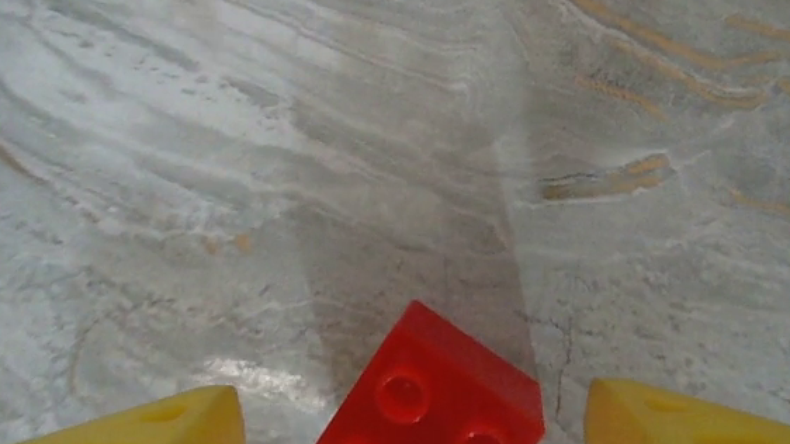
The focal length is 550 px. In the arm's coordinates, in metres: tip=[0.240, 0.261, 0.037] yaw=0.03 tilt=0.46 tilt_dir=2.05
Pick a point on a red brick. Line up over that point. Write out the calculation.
Red brick: pixel (433, 425)
Going straight down, the gripper lands at: (414, 409)
Offset right in the image ≈ 0.003 m
Offset up in the image ≈ -0.003 m
Image right, in the arm's axes = (cos(yaw), sin(yaw)) = (cos(0.03), sin(0.03)) = (1.000, 0.030)
Image up, in the arm's axes = (-sin(yaw), cos(yaw)) = (-0.030, 1.000)
Move = offset right × image right + offset up × image up = 0.003 × (1.000, 0.030) + (-0.003) × (-0.030, 1.000) = (0.003, -0.003) m
Target = tip + move = (0.240, 0.261) + (0.003, -0.003) = (0.243, 0.258) m
Distance to move = √(0.003² + (-0.003)²) = 0.004 m
Lined up before moving (within 0.02 m)? 0.004 < 0.02, so yes
